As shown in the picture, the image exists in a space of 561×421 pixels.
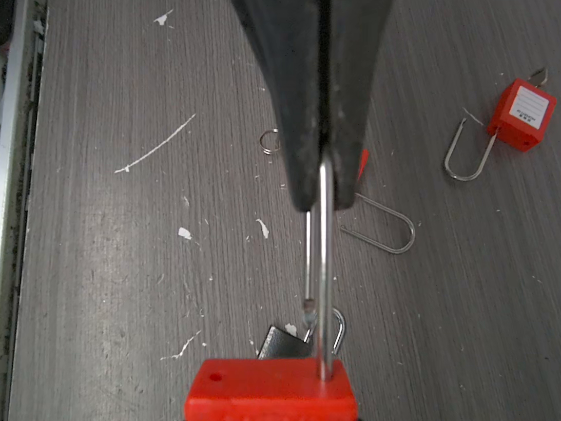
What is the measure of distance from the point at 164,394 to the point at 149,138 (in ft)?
0.606

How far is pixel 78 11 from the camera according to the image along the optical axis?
32.0cm

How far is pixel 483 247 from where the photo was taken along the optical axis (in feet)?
0.925

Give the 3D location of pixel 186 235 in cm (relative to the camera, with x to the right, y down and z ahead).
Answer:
(-7.3, 1.9, 26.4)

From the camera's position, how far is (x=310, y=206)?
0.085 metres

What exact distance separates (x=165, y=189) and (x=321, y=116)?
0.221m

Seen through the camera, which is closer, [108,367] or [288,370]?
[288,370]

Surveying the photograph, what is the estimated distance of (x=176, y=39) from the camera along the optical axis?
0.320 m

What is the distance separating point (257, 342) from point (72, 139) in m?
0.211

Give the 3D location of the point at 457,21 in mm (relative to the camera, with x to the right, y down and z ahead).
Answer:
(173, -172, 355)

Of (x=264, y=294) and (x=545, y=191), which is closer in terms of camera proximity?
(x=264, y=294)

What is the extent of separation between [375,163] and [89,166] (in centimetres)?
23.3

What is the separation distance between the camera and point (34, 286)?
243 mm

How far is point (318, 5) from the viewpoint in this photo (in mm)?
66

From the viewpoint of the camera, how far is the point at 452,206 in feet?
0.955

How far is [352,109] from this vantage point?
75 mm

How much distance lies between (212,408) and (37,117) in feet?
0.987

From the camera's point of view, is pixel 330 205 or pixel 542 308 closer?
pixel 330 205

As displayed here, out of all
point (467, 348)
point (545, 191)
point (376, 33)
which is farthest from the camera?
point (545, 191)

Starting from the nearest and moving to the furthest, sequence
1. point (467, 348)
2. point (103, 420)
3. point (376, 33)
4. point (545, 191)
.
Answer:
point (376, 33) < point (103, 420) < point (467, 348) < point (545, 191)

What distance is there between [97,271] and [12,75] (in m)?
0.177

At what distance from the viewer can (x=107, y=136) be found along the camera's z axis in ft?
0.932

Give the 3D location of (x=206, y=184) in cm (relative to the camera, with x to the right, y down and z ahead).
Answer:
(-6.0, -1.9, 27.9)
